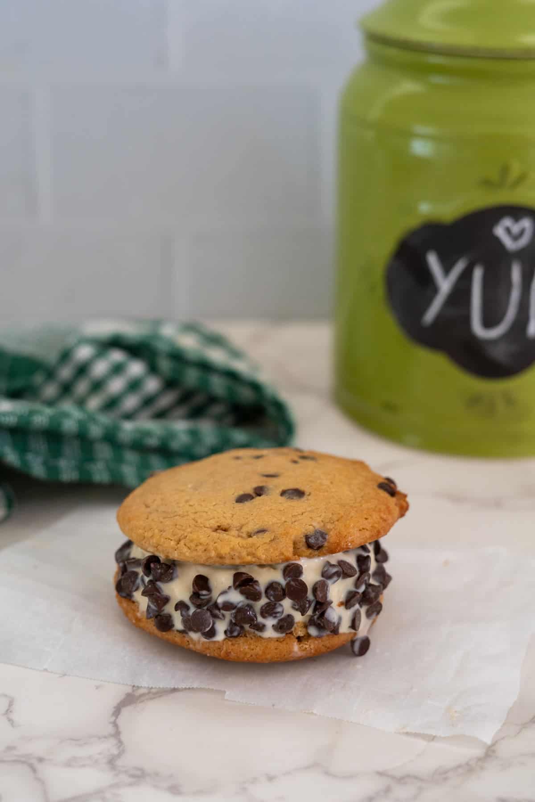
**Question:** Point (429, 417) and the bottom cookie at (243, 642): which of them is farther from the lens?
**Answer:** point (429, 417)

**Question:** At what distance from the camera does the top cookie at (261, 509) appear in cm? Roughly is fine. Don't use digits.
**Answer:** forty-seven centimetres

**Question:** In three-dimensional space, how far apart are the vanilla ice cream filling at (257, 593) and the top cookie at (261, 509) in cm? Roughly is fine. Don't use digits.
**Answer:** three centimetres

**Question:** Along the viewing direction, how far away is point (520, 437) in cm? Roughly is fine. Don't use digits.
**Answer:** sixty-two centimetres

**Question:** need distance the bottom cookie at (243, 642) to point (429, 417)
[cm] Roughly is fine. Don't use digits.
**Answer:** nineteen centimetres

